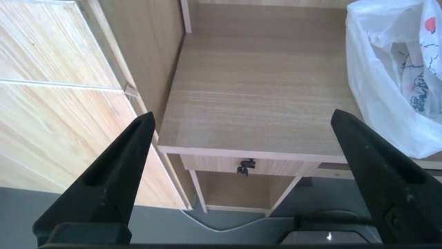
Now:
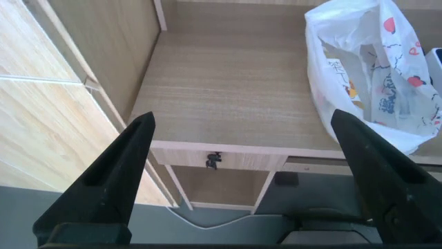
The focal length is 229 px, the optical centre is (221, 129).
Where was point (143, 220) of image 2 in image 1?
[157, 223]
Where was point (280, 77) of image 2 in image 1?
[311, 81]
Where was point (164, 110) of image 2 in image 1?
[197, 116]
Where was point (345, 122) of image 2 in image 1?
on the gripper
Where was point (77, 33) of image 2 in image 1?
[121, 39]
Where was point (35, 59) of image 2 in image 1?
[78, 66]
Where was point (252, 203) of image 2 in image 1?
[268, 206]
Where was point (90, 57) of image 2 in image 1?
[131, 63]
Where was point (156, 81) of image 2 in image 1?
[185, 85]
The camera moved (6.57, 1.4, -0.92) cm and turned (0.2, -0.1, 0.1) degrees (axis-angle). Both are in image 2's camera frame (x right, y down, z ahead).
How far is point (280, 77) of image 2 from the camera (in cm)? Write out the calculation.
Same point in image 1: (311, 81)
Lens distortion: small
With the camera's turn undone = (311, 81) rotated by (-0.2, 0.1, -0.1) degrees = (311, 82)
Parallax in x = 311 - 280 = 31 px
Pixels from centre = 311 - 221 = 90 px
Depth = (focal length * move right - pixels from centre * move ahead) / parallax = (229 * 6.57 - 90 * (-0.92)) / 31 = (1504.53 - (-82.8)) / 31 = 1587.33 / 31 = 51.2 cm
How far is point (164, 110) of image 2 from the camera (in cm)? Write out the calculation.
Same point in image 1: (197, 116)
Lens distortion: small
With the camera's turn undone = (197, 116) rotated by (-0.2, 0.1, -0.1) degrees = (197, 117)
Parallax in x = 197 - 164 = 33 px
Pixels from centre = 197 - 221 = -24 px
Depth = (focal length * move right - pixels from centre * move ahead) / parallax = (229 * 6.57 - (-24) * (-0.92)) / 33 = (1504.53 - 22.08) / 33 = 1482.45 / 33 = 44.9 cm
